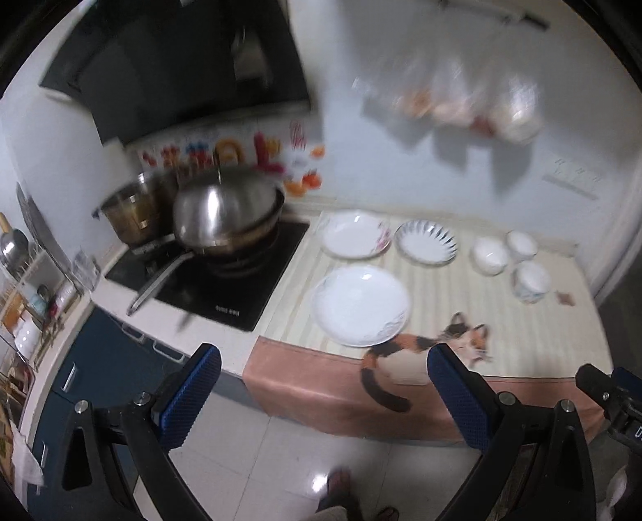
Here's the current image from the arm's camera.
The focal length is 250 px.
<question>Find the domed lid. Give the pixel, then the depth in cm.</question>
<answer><226, 211>, 55 centimeters</answer>
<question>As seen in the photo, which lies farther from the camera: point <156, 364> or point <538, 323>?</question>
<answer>Point <156, 364></answer>
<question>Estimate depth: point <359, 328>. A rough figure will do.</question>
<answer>51 centimeters</answer>
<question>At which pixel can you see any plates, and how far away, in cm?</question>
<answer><426, 243>, 69 centimeters</answer>
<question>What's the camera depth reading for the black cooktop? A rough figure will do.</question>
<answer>62 centimeters</answer>
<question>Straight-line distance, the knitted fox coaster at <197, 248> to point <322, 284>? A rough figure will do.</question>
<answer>Knitted fox coaster not found</answer>
